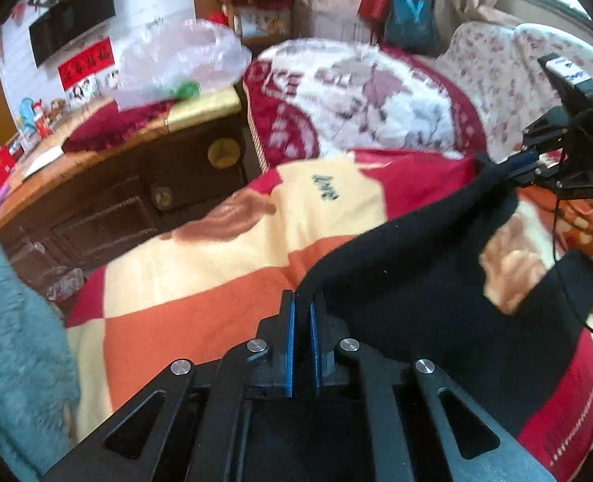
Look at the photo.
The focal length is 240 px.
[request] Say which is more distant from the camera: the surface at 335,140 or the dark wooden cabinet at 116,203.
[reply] the dark wooden cabinet at 116,203
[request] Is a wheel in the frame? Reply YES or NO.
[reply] NO
